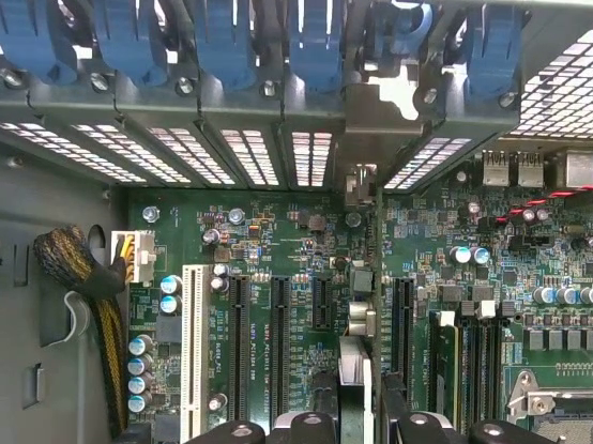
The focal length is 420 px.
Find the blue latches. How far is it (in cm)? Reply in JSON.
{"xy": [316, 44], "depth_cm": 9.1}
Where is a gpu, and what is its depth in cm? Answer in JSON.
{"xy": [358, 380], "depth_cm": 14.1}
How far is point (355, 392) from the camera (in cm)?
13.8
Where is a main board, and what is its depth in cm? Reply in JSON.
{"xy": [269, 246], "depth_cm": 21.2}
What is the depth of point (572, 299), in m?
0.215
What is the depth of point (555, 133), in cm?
17.9
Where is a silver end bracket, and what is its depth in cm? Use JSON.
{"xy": [381, 106], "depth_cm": 10.9}
